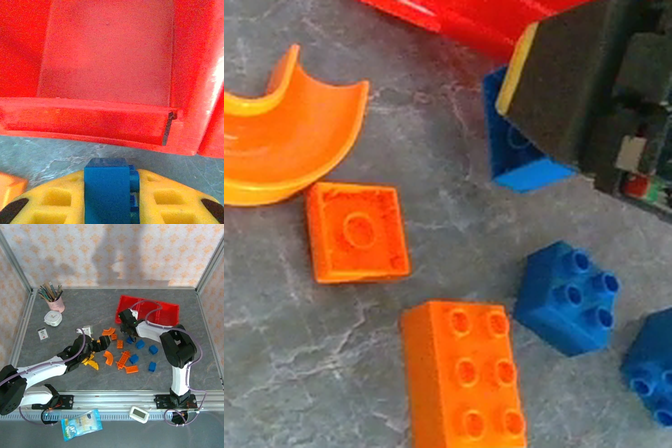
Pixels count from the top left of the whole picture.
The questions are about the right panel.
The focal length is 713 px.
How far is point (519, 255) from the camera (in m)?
0.290
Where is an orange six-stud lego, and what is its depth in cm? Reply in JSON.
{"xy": [461, 380], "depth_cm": 22.1}
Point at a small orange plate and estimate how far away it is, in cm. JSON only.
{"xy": [354, 231], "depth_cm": 24.2}
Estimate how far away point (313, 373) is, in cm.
22.1
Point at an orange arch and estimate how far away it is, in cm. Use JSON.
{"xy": [251, 134], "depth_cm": 23.1}
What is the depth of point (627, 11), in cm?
21.7
